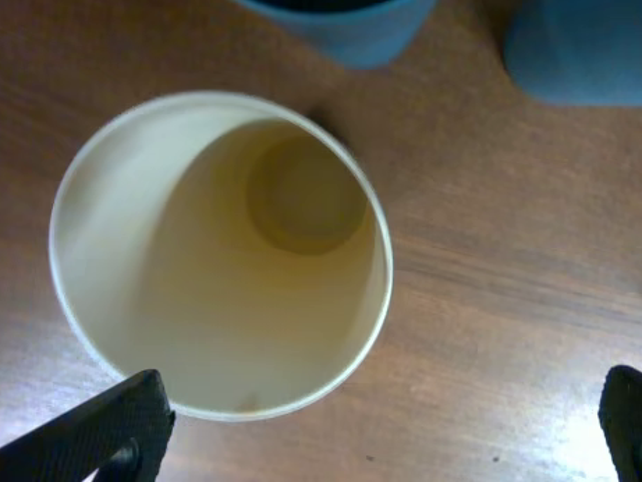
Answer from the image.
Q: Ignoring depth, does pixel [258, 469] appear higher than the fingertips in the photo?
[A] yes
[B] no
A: [B] no
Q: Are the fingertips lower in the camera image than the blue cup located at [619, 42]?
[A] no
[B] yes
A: [B] yes
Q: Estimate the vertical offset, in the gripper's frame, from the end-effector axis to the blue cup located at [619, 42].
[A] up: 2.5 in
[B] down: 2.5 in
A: [A] up: 2.5 in
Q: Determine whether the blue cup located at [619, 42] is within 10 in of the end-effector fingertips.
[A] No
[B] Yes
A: [B] Yes
